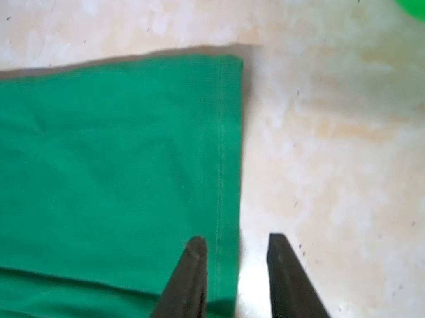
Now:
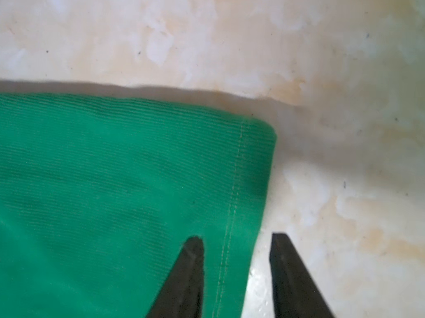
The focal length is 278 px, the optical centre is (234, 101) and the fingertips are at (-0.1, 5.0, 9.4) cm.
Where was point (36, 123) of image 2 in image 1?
[82, 88]
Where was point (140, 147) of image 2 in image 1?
[155, 90]
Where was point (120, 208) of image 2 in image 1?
[145, 138]
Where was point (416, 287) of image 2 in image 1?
[360, 156]
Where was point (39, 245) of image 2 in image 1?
[90, 175]
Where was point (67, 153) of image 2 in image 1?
[104, 105]
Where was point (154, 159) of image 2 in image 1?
[165, 97]
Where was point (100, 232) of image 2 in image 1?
[132, 158]
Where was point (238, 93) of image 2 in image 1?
[217, 44]
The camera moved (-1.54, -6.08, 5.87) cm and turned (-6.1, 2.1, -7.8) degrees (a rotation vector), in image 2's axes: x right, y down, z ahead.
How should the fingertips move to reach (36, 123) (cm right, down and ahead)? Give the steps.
Same point in image 1: (82, 88)
Lens distortion: small
Without the rotation = (82, 88) rotated by (6.1, -2.1, 7.8) degrees = (71, 35)
Parallax in y = 35 − 123 = -88 px
Pixels from centre = 35 − 101 = -66 px
Depth = (focal length × move down − pixels from centre × move ahead) / parallax = (278 × (-6.08) − (-66) × 5.87) / (-88) = (-1690.24 − (-387.42)) / (-88) = -1302.82 / (-88) = 14.8 cm
Right of the camera = (x − centre x) × depth / focal length = (36 − 234) × 14.8 / 278 = -10.5 cm
Down from the camera = (y − centre y) × depth / focal length = (123 − 101) × 14.8 / 278 = 1.2 cm
From the fingertips = (right, down, depth) − fingertips = (-10.5, 1.2, 14.8) − (-0.1, 5.0, 9.4) = (-10.4, -3.8, 5.4) cm
Between the fingers? no
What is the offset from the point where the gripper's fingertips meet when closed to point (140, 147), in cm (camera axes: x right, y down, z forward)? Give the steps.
Same point in image 1: (155, 90)
Lens distortion: small
Without the rotation = (155, 90) rotated by (6.1, -2.1, 7.8) degrees = (147, 48)
Parallax in y = 48 − 147 = -99 px
Pixels from centre = 48 − 101 = -53 px
Depth = (focal length × move down − pixels from centre × move ahead) / parallax = (278 × (-6.08) − (-53) × 5.87) / (-99) = (-1690.24 − (-311.11)) / (-99) = -1379.13 / (-99) = 13.9 cm
Right of the camera ≈ -4.7 cm
Down from the camera ≈ 2.1 cm
From the fingertips = (right, down, depth) − fingertips = (-4.7, 2.1, 13.9) − (-0.1, 5.0, 9.4) = (-4.6, -2.9, 4.5) cm
Between the fingers? no
